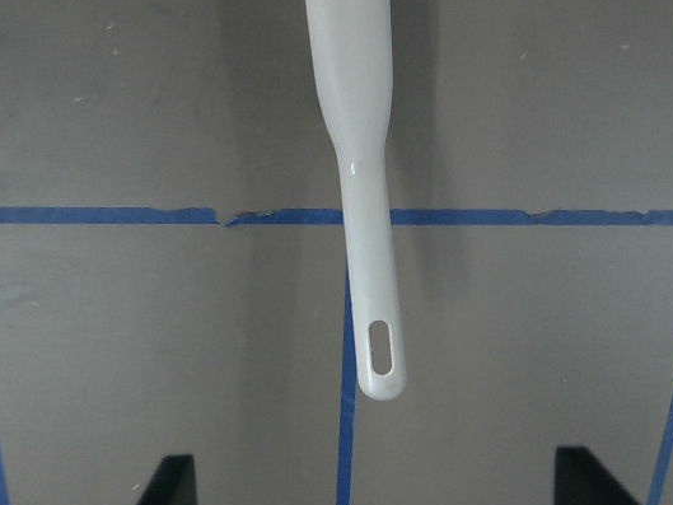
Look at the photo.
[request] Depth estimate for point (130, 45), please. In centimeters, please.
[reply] 31.7
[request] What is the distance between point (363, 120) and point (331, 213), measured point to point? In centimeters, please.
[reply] 8.4
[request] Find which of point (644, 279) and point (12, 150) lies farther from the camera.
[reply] point (644, 279)
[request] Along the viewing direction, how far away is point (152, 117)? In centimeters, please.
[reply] 33.1
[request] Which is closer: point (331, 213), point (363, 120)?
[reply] point (363, 120)
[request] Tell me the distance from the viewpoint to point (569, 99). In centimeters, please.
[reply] 34.4
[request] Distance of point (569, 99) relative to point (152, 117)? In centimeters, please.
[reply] 24.1
